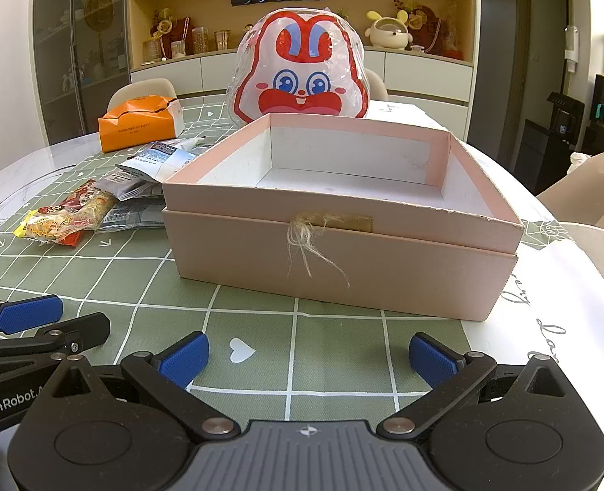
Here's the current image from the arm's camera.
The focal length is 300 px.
What's the straight distance from the surface at (482, 464) over to the surface at (417, 31)? Use inches. 67.2
Measure the surface at (394, 330) to the surface at (457, 134), straight line. Use inches. 55.5
If you stretched a string from the surface at (379, 23) straight to the surface at (151, 274), how long would it be? Use inches. 58.8
Where along the depth axis is the surface at (161, 111), counting from the camera? Use inches. 18.6
